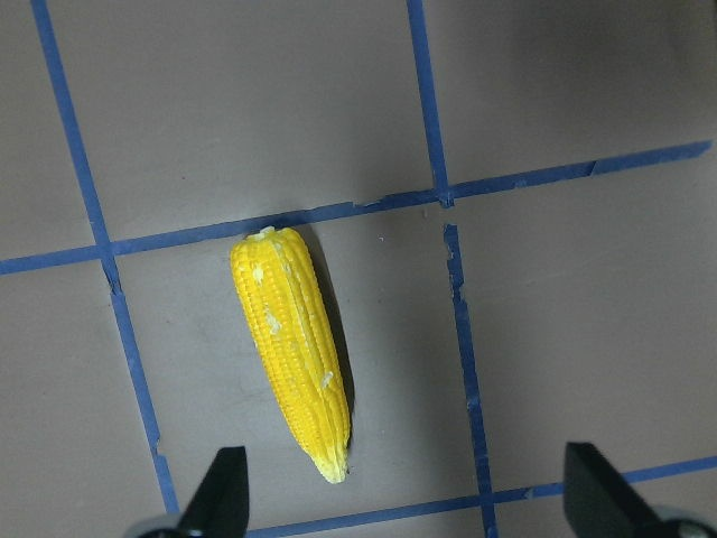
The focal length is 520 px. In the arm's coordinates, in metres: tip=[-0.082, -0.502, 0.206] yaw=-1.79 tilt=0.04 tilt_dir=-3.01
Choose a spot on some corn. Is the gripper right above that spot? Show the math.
Corn: at (272, 269)
Where the gripper would land: (377, 306)
Gap right in the picture ≈ -0.065 m
Gap up in the picture ≈ 0.035 m
Picture right, in the arm's axes = (cos(yaw), sin(yaw)) = (cos(-1.79), sin(-1.79)) = (-0.217, -0.976)
Picture up, in the arm's axes = (-sin(yaw), cos(yaw)) = (0.976, -0.217)
Move = gap right × picture right + gap up × picture up = -0.065 × (-0.217, -0.976) + 0.035 × (0.976, -0.217) = (0.048, 0.056) m
New position = tip + move = (-0.082, -0.502) + (0.048, 0.056) = (-0.034, -0.446) m
Distance to move = √(0.048² + 0.056²) = 0.074 m
Lined up (within 0.02 m)? 0.074 ≥ 0.02, so no
